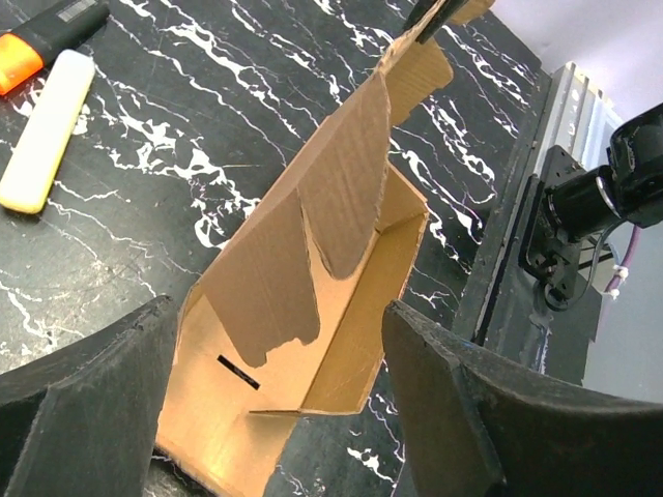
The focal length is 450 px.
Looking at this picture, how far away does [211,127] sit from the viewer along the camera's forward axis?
32.8 centimetres

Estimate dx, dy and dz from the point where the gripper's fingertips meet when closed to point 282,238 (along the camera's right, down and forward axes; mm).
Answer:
(1, -22, 4)

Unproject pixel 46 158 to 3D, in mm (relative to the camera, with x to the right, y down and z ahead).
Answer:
(-164, -52, 242)

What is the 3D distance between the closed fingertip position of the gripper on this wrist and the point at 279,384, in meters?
0.142

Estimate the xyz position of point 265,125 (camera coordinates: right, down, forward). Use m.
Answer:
(-0.053, -0.098, 0.355)

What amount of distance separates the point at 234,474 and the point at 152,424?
146 millimetres

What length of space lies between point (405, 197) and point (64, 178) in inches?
9.25

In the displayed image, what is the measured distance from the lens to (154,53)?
12.76 inches

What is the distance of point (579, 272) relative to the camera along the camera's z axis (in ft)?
1.725

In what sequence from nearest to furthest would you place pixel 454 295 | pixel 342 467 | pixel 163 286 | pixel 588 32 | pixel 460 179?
pixel 163 286
pixel 342 467
pixel 454 295
pixel 460 179
pixel 588 32

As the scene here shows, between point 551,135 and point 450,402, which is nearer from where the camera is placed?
point 450,402

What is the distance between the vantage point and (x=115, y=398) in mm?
91

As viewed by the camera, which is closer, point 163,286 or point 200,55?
point 163,286

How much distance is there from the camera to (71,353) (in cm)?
8.9

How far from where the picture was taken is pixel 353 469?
0.969ft

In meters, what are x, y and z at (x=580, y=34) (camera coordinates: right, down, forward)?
(0.340, -0.294, 0.650)

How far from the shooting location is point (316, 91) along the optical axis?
0.399m

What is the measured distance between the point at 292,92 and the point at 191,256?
18.0cm

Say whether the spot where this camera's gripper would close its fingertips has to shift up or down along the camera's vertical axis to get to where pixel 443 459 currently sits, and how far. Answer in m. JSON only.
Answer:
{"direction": "down", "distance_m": 0.025}

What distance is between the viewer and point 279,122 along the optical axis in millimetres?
365

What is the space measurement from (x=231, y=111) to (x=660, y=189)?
380 mm

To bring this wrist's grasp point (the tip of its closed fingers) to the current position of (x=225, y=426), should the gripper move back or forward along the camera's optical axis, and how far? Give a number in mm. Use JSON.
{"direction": "forward", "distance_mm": 99}

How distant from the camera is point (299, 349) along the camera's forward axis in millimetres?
291

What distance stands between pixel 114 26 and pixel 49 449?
337 mm

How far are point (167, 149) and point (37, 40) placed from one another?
102 mm

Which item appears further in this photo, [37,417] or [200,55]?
[200,55]

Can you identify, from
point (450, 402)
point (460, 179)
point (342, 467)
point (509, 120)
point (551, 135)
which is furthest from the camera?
point (551, 135)
